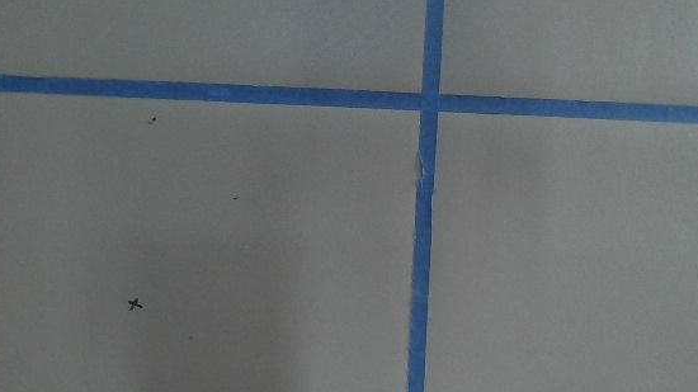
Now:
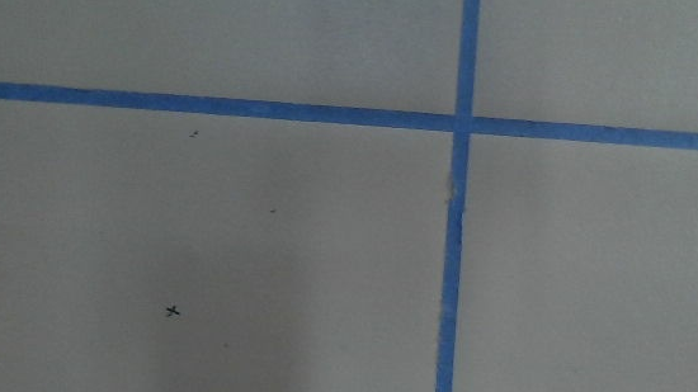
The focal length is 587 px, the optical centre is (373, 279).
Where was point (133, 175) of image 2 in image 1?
[92, 164]
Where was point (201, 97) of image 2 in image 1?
[158, 81]
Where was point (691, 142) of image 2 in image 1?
[666, 115]
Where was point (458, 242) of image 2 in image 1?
[428, 225]
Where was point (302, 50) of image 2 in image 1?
[261, 29]
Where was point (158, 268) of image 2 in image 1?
[119, 259]
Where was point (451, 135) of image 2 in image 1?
[418, 114]
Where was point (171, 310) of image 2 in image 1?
[134, 303]
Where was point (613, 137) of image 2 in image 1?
[585, 112]
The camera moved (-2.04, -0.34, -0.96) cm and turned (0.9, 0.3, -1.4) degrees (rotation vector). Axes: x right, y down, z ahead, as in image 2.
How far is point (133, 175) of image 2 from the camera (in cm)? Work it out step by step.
Same point in image 1: (92, 164)
Lens distortion: small
With the camera's turn undone = (92, 164) rotated by (-0.9, -0.3, 1.4) degrees = (92, 166)
Shift in x = 92 − 133 = -41 px
Pixels from centre = 92 − 373 = -281 px
Depth = (focal length × move right − pixels from centre × move ahead) / shift = (587 × (-2.04) − (-281) × (-0.96)) / (-41) = (-1197.48 − 269.76) / (-41) = -1467.24 / (-41) = 35.8 cm
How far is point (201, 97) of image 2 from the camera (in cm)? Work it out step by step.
Same point in image 1: (158, 81)
Lens distortion: small
With the camera's turn undone = (158, 81) rotated by (-0.9, -0.3, 1.4) degrees = (160, 86)
Shift in x = 160 − 201 = -41 px
Pixels from centre = 160 − 373 = -213 px
Depth = (focal length × move right − pixels from centre × move ahead) / shift = (587 × (-2.04) − (-213) × (-0.96)) / (-41) = (-1197.48 − 204.48) / (-41) = -1401.96 / (-41) = 34.2 cm
